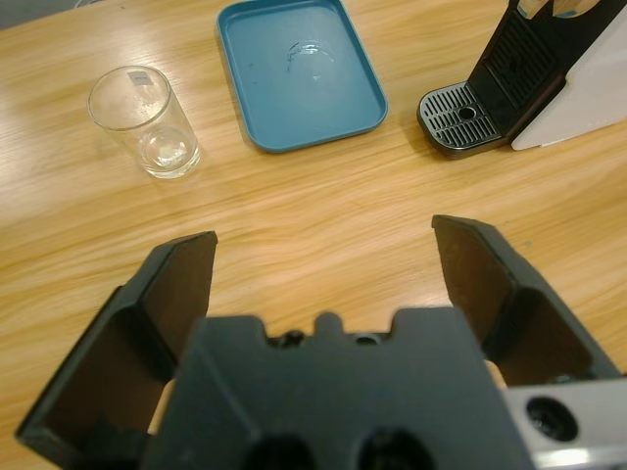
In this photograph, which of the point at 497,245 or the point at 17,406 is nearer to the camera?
the point at 497,245

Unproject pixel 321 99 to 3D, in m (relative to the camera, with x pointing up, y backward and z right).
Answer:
(0.188, -0.354, 0.002)

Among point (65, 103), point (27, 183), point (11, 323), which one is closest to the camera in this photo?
point (11, 323)

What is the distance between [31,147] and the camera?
12.76 inches

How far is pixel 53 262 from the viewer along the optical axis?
0.952 feet

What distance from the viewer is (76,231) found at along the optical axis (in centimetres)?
30.0

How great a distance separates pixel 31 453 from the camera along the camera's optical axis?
24.1 centimetres

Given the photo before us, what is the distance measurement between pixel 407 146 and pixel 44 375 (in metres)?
0.43

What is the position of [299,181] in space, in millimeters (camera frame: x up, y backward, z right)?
(81, -325, -24)

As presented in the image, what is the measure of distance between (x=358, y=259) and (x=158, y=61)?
0.35 meters

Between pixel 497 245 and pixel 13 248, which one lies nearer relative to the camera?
pixel 497 245

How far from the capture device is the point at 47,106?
34.0 cm

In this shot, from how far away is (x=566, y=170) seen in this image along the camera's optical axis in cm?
33.9

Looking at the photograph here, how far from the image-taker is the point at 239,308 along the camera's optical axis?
0.928ft

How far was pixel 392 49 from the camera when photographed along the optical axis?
384 millimetres

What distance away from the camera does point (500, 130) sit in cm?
32.0

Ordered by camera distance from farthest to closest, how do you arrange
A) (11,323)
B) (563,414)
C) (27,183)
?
1. (27,183)
2. (11,323)
3. (563,414)

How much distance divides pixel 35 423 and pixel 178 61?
437 mm

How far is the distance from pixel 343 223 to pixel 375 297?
3.33 inches

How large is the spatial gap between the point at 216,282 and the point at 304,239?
99 millimetres

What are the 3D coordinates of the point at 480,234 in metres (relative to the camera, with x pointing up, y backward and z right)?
(0.006, -0.091, 0.050)

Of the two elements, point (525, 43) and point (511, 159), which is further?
point (511, 159)

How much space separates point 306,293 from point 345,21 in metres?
0.37
